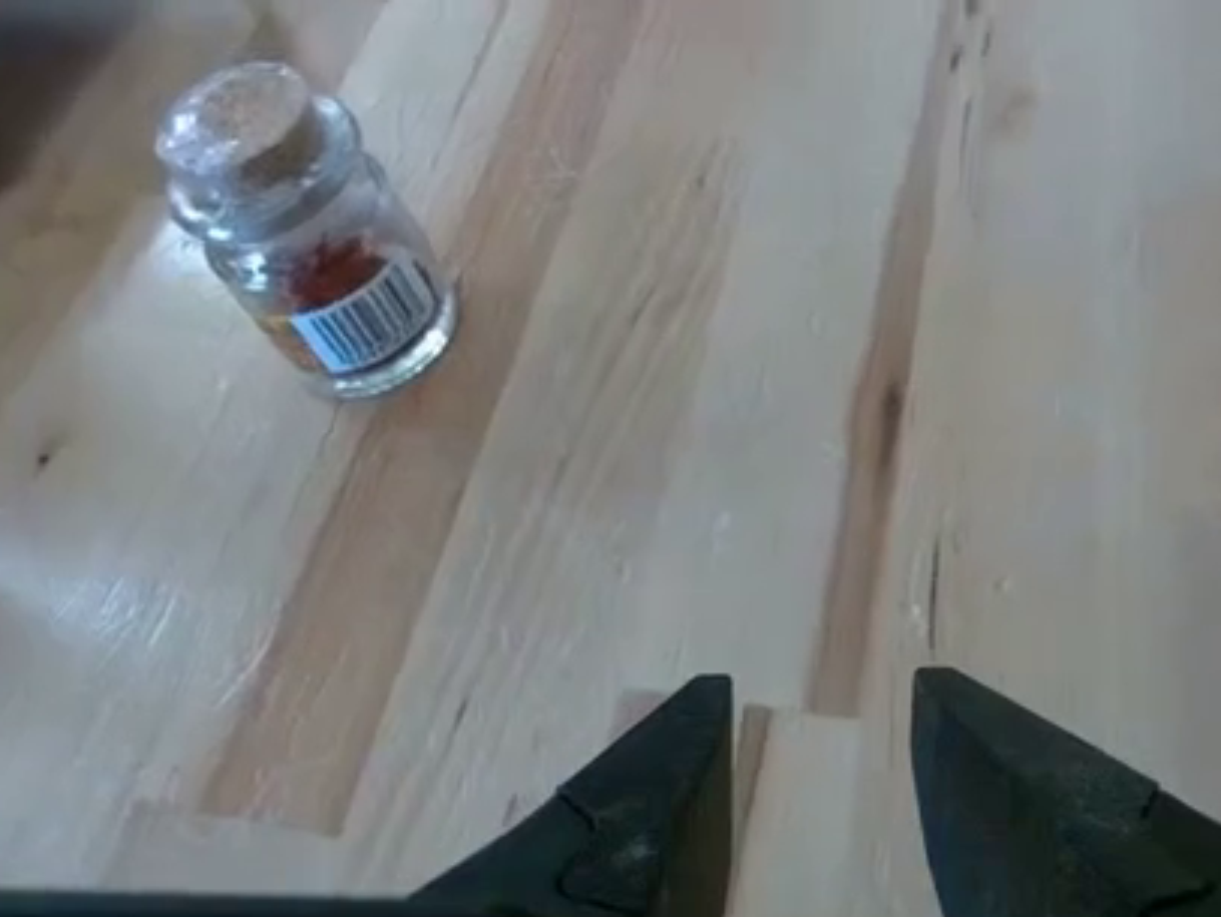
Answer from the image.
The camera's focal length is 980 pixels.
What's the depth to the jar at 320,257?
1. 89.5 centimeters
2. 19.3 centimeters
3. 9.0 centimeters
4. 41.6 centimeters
2
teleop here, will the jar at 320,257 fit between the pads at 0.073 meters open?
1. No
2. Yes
2
